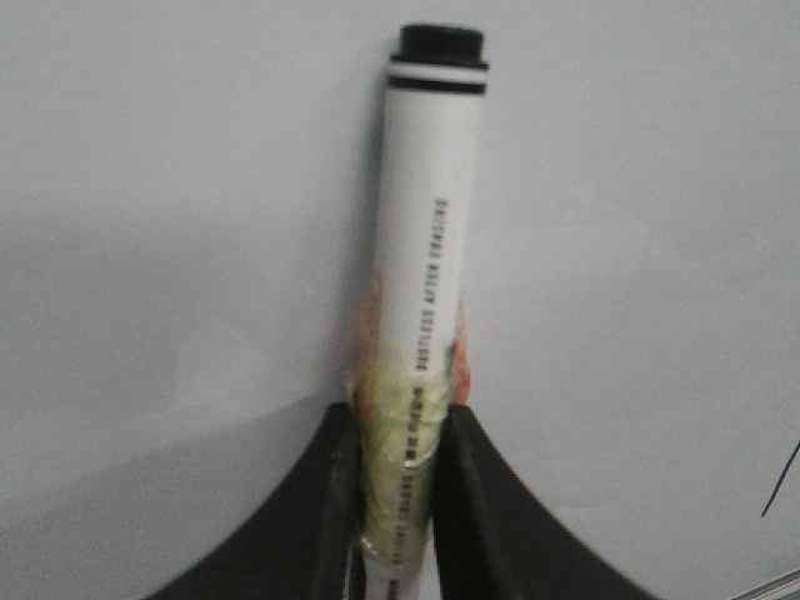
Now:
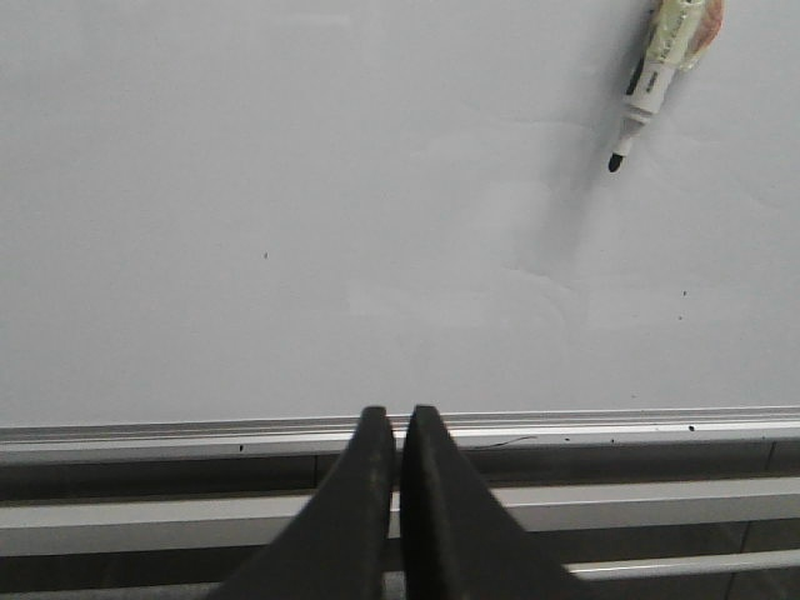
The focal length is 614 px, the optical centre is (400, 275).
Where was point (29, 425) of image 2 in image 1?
out of view
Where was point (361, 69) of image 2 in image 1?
out of view
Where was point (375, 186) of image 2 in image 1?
out of view
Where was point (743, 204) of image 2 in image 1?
hidden
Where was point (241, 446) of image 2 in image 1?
out of view
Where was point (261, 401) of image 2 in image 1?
out of view
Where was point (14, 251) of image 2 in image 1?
out of view
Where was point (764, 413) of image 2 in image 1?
out of view
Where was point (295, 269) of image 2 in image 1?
out of view
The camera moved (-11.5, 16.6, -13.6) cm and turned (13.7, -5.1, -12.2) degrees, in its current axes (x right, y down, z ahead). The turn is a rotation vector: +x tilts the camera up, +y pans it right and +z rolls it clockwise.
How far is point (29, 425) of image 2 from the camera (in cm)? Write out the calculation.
Match in image 1: out of view, so can't triangulate
Depth ≈ 28.5 cm
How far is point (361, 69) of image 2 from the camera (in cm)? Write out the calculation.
Match in image 1: out of view, so can't triangulate
Depth ≈ 25.0 cm
